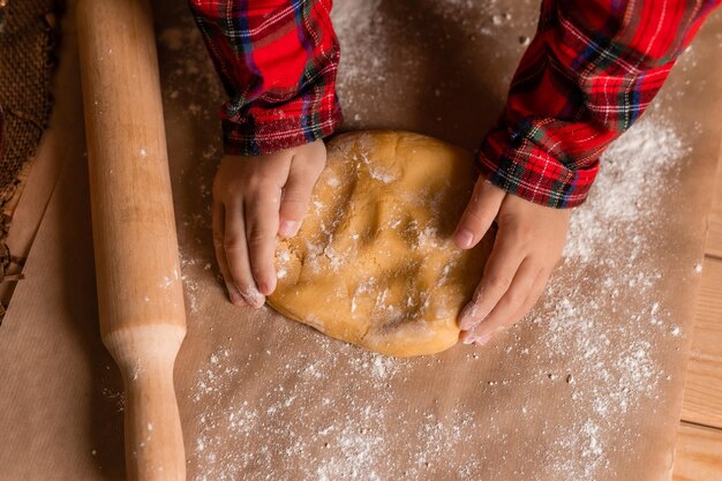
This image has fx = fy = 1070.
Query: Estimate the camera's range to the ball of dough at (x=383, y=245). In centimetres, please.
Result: 76.1 cm
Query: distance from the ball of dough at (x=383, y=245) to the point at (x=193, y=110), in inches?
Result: 7.7 in
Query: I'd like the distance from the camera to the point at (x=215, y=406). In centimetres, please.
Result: 76.1 cm
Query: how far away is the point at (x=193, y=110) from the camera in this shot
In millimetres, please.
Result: 834 mm
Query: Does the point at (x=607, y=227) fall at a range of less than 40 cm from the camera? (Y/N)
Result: N
